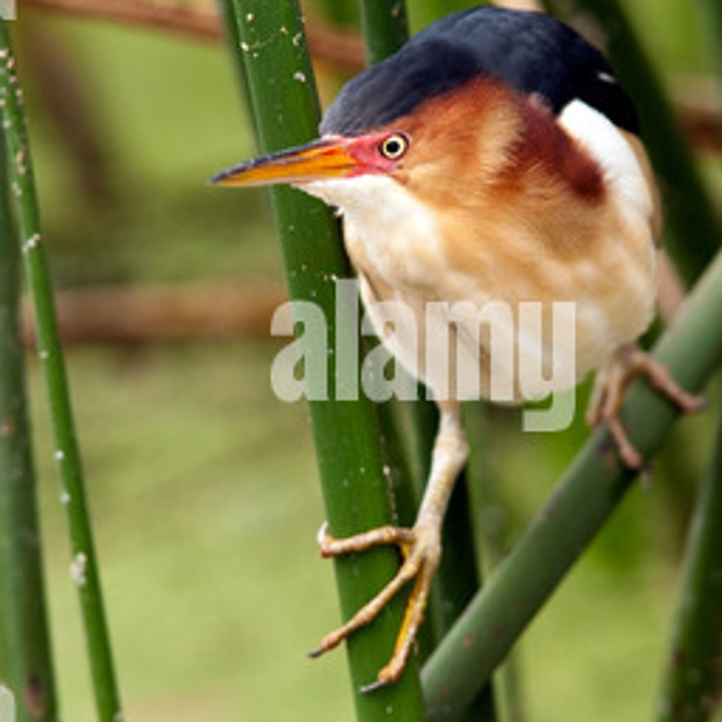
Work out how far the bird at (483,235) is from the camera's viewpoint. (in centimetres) About 80.0 cm.
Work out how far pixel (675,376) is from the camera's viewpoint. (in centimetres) About 92.5 cm.
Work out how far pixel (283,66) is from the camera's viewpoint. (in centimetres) About 74.9 cm.
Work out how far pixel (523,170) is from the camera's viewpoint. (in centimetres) About 80.9 cm.
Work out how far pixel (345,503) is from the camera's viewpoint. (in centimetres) About 77.4 cm.
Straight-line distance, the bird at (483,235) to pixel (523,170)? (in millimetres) About 22 mm.
